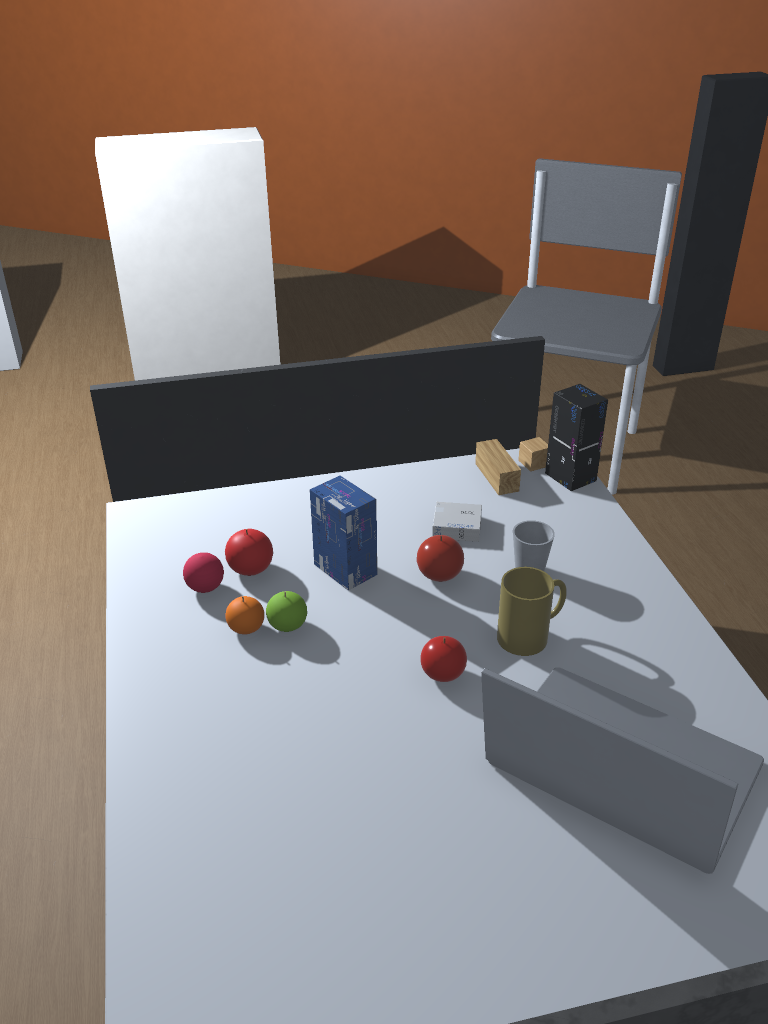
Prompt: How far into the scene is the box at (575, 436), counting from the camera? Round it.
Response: 1.8 m.

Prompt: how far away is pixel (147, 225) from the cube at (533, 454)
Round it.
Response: 1.8 m.

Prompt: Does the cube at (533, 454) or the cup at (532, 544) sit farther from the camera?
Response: The cube.

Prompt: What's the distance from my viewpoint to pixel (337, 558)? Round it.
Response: 1.6 m.

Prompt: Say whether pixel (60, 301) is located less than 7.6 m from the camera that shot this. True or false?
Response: True.

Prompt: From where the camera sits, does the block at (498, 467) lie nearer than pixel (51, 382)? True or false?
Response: True.

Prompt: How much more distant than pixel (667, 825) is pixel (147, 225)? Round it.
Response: 2.0 m.

